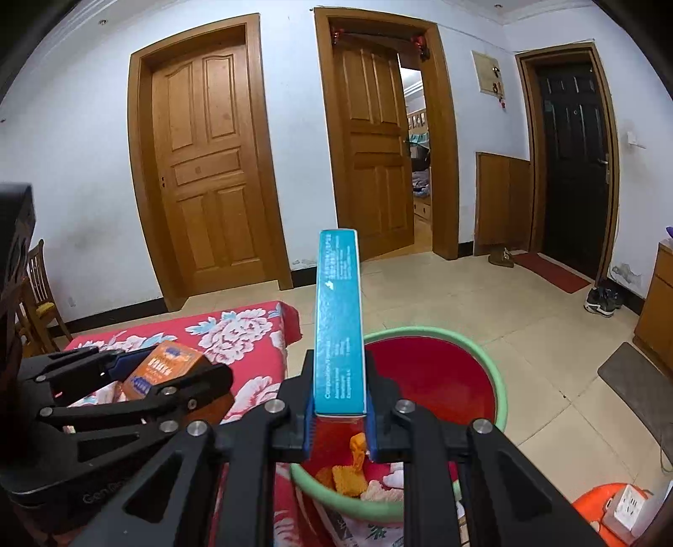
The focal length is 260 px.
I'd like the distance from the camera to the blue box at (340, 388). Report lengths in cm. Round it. 9 cm.
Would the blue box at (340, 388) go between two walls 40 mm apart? Yes.
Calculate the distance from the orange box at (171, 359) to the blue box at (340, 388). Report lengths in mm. 97 mm.
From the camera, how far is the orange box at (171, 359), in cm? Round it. 12 cm.
